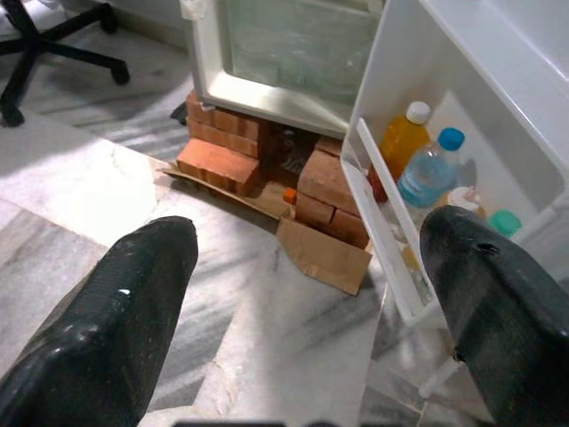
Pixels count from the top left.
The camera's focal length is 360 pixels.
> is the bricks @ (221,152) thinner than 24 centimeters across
Yes
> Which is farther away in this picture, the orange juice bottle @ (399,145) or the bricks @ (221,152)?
The bricks
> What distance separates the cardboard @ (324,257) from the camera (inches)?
32.9 inches
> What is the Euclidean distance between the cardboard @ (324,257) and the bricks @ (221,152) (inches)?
15.1 inches
